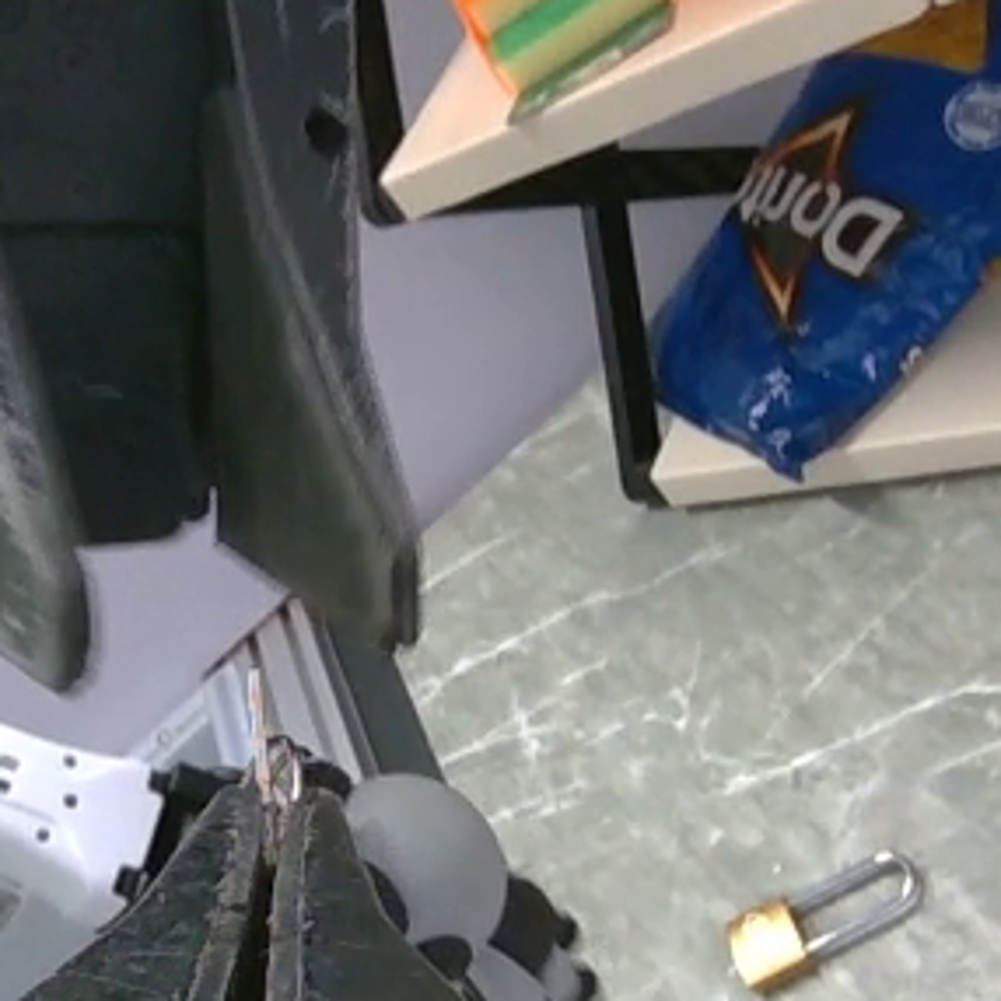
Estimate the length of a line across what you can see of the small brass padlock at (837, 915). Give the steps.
Physical size ≈ 7.5 cm
Edges: (733, 962), (922, 878)
Size in pixels = √((922 − 733)² + (962 − 878)²) = 207 px
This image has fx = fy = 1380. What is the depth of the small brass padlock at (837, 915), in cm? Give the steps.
Depth = focal length × physical size / size in pixels = 1380 × 7.5 / 207 = 50.0 cm
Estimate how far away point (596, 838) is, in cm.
61.9
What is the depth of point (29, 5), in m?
0.195
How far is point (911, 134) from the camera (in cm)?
59.1
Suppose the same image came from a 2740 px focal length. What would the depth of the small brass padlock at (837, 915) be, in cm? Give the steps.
Depth = focal length × physical size / size in pixels = 2740 × 7.5 / 207 = 99.3 cm
